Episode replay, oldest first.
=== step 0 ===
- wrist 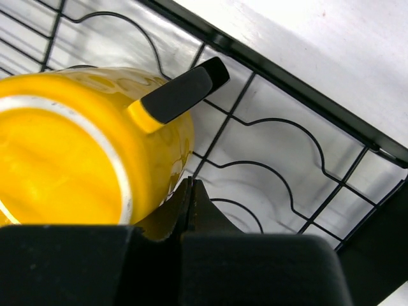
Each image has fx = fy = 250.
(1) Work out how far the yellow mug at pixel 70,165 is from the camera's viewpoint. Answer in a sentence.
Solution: By my estimate, the yellow mug at pixel 70,165 is 4 inches from the camera.
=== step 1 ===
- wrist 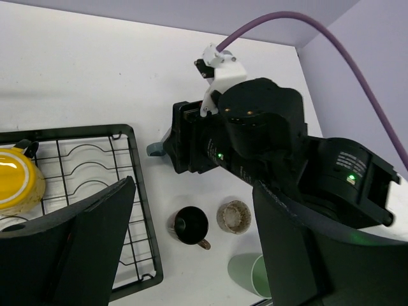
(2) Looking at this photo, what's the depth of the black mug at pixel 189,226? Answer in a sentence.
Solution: From where the picture was taken, the black mug at pixel 189,226 is about 20 inches away.
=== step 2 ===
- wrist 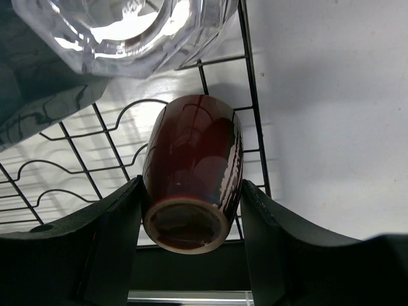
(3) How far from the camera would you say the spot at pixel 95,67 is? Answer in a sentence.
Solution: The spot at pixel 95,67 sits 4 inches from the camera.
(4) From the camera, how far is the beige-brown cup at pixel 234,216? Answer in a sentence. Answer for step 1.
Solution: The distance from the camera to the beige-brown cup at pixel 234,216 comes out to 23 inches.
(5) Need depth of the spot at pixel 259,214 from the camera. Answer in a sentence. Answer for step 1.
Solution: The camera sees the spot at pixel 259,214 at a depth of 5 inches.
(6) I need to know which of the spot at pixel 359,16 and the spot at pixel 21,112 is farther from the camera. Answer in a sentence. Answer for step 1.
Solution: Depth comparison of the spot at pixel 359,16 and the spot at pixel 21,112: the farther is the spot at pixel 359,16.
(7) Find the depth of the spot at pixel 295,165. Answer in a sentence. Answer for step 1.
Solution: The camera depth at the spot at pixel 295,165 is 9 inches.
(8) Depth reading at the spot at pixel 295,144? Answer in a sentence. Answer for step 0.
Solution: The distance from the camera to the spot at pixel 295,144 is 7 inches.
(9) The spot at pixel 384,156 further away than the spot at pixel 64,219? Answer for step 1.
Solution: Yes
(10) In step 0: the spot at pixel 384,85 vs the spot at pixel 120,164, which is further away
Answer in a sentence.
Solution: Between the spot at pixel 384,85 and the spot at pixel 120,164, the more distant from the lens is the spot at pixel 384,85.
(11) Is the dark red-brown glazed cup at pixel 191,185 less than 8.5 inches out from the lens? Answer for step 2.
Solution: Yes
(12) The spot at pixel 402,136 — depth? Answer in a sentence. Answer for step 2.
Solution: The image puts the spot at pixel 402,136 at a depth of 8 inches.
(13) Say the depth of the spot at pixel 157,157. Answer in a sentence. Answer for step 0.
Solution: The camera sees the spot at pixel 157,157 at a depth of 4 inches.
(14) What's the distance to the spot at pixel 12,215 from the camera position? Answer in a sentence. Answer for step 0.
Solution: In camera coordinates, the spot at pixel 12,215 has a depth of 4 inches.
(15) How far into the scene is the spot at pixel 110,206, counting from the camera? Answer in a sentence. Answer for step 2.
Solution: The distance between the lens and the spot at pixel 110,206 is 4 inches.
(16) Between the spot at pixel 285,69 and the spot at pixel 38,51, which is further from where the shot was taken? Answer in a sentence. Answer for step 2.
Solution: Between the spot at pixel 285,69 and the spot at pixel 38,51, the one that lies farther from the camera is the spot at pixel 285,69.
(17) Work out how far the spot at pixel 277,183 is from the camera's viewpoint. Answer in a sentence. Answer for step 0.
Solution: The image puts the spot at pixel 277,183 at a depth of 8 inches.
